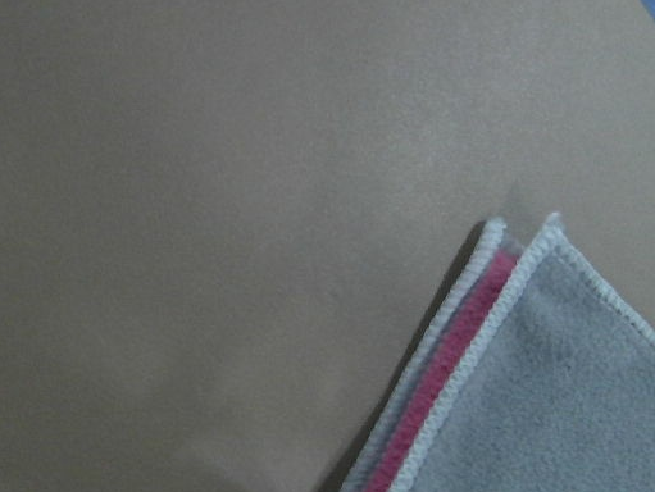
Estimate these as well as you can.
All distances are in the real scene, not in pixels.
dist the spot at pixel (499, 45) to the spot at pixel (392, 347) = 100 millimeters
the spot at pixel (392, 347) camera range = 169 millimeters
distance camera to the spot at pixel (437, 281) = 175 millimeters
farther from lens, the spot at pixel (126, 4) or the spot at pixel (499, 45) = the spot at pixel (499, 45)
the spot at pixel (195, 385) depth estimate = 146 millimeters
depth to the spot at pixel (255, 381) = 152 millimeters
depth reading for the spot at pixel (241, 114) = 151 millimeters
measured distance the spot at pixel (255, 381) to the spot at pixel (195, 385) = 15 millimeters
